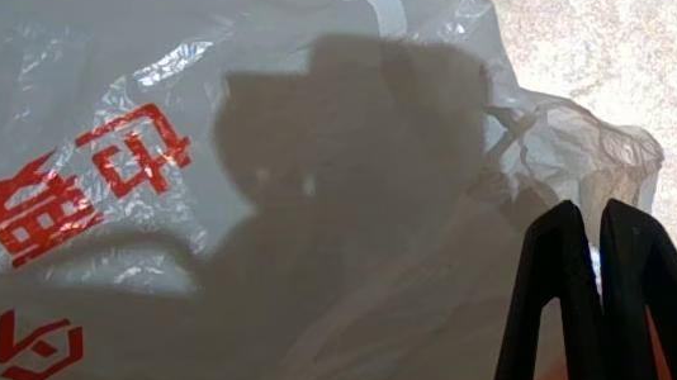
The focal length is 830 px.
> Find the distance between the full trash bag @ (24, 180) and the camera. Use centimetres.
It's roughly 21.0 centimetres from the lens.
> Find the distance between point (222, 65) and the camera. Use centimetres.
22.2 centimetres or so.
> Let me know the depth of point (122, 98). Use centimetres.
About 21.5 centimetres.
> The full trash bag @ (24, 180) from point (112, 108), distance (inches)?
The distance is about 1.0 inches.
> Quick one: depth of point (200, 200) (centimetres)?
About 21.8 centimetres.
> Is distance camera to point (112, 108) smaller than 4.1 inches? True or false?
false
